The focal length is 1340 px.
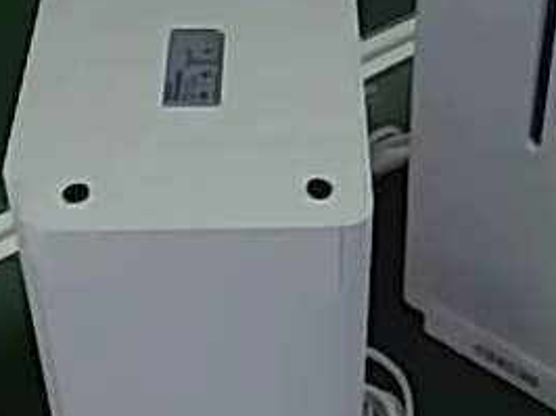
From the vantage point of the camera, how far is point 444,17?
75.3 centimetres

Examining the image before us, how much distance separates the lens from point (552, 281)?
795 mm

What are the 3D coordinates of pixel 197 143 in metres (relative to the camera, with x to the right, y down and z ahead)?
(-0.032, -0.026, 0.541)

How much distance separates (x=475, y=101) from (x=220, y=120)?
255mm

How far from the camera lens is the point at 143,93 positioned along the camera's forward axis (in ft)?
1.851

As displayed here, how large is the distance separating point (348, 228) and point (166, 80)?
0.112m

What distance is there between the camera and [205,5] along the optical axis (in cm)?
60.5

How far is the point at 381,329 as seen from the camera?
0.921 meters

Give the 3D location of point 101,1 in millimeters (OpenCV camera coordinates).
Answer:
(-80, -94, 607)

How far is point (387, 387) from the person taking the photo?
844 mm

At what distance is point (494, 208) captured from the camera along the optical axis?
2.615 ft

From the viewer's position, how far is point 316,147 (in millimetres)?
535

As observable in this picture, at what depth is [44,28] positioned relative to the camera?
595mm

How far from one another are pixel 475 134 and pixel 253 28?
22.6 cm

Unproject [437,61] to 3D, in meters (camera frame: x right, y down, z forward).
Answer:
(0.093, -0.085, 0.777)

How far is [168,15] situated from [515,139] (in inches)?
9.65

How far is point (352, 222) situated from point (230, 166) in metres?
0.054
